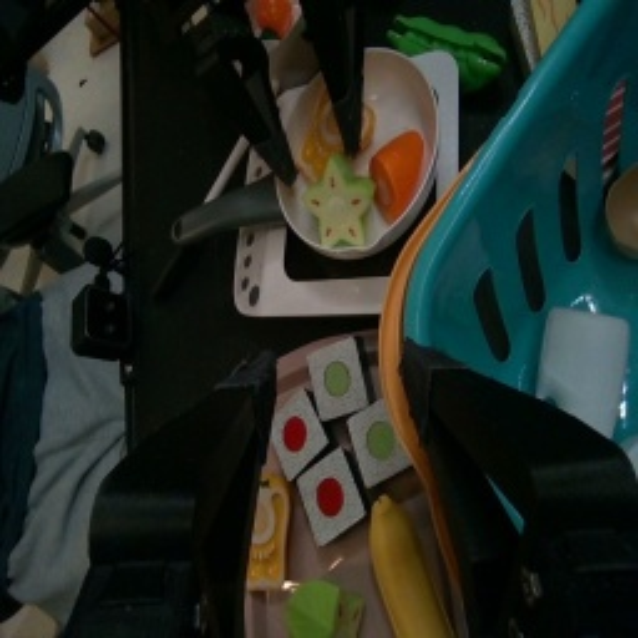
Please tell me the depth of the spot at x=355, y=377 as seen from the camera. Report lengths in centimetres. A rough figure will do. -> 27
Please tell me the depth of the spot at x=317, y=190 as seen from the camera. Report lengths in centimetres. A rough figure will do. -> 28
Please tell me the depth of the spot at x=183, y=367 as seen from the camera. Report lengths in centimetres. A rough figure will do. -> 37
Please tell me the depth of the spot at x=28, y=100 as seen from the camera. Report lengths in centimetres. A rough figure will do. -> 139
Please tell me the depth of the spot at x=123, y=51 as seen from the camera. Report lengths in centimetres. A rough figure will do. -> 55
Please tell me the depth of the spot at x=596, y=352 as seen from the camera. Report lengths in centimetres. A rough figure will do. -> 22
